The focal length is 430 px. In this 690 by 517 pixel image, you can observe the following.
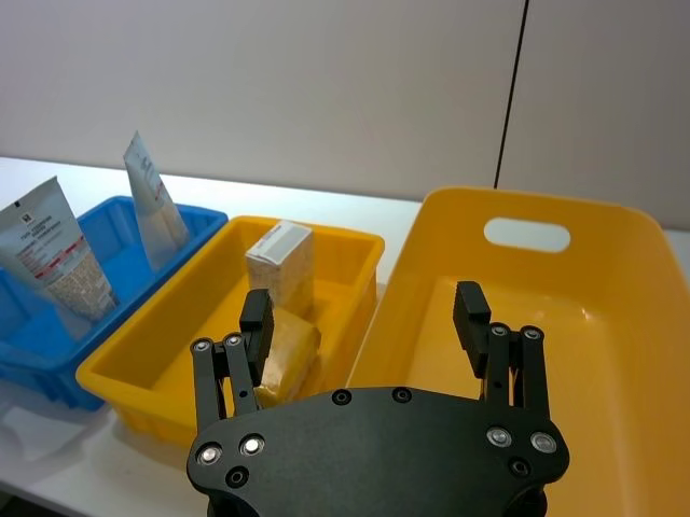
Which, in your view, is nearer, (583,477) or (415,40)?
(583,477)

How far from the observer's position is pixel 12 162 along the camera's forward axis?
31.74 inches

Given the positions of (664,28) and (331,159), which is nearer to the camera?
(664,28)

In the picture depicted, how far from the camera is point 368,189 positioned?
0.65 m

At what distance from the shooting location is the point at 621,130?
475mm

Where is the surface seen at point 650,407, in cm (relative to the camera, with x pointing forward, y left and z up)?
(31.7, -22.9, -11.3)

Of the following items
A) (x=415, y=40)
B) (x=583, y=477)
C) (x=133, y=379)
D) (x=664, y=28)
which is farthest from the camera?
(x=415, y=40)

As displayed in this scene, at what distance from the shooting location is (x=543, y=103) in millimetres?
487

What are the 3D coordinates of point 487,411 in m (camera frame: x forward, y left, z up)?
(0.113, -0.038, -0.041)

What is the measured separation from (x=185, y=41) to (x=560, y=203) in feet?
1.76

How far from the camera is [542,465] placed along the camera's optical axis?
3.93 inches

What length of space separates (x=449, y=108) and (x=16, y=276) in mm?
477

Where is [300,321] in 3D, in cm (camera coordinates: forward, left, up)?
(29.9, 3.3, -4.5)

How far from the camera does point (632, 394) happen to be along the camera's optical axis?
34.7 centimetres

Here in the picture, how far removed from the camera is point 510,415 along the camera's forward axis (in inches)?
4.42

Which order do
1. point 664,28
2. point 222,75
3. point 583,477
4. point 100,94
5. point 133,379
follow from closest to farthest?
point 583,477
point 133,379
point 664,28
point 222,75
point 100,94

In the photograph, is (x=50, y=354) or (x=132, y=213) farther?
(x=132, y=213)

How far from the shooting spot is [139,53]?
62.2cm

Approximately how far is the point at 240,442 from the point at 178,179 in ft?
2.28

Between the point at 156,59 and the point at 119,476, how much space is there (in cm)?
56.2

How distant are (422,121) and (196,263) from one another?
1.094 ft

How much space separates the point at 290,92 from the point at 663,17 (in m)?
0.42

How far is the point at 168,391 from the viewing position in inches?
15.02
